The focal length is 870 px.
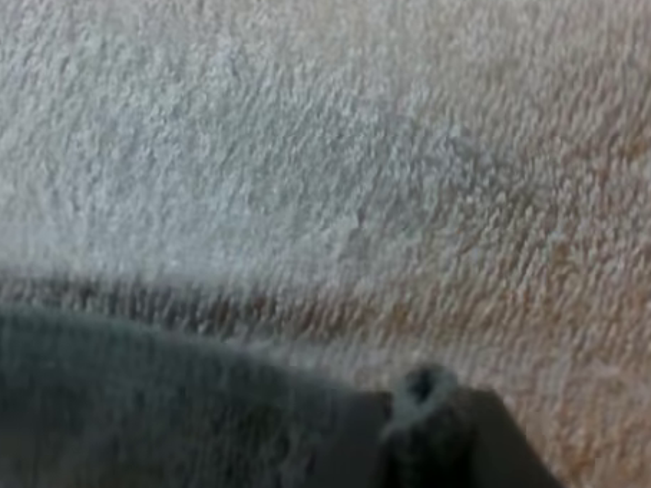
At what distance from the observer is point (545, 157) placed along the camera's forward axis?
16.8cm

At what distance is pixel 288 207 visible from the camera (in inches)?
6.83

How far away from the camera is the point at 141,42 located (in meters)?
0.181

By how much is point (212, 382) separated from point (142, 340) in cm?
1.6

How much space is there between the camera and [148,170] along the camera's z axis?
0.584 feet

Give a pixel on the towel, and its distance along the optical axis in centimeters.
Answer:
(124, 437), 16.7 centimeters

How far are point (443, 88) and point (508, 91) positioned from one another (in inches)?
0.50

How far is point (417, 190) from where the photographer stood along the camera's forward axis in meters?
0.170

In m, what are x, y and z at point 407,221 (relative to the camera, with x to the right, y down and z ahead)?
(0.016, -0.004, 0.170)

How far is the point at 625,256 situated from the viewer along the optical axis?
165 millimetres

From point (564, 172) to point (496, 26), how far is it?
0.106 ft

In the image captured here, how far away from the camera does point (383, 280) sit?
17.0cm

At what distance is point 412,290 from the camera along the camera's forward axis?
0.555 ft

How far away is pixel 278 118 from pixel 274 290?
0.113 ft

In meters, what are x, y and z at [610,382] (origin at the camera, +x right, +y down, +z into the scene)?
(0.054, 0.026, 0.164)
